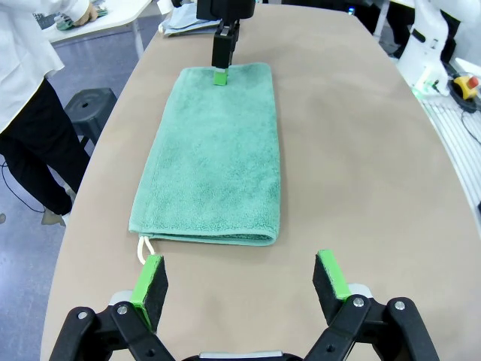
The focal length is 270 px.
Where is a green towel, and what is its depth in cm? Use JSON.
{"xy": [213, 158], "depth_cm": 36.7}
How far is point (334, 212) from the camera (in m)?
0.32
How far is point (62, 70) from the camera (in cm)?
216.5
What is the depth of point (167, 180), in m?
0.34
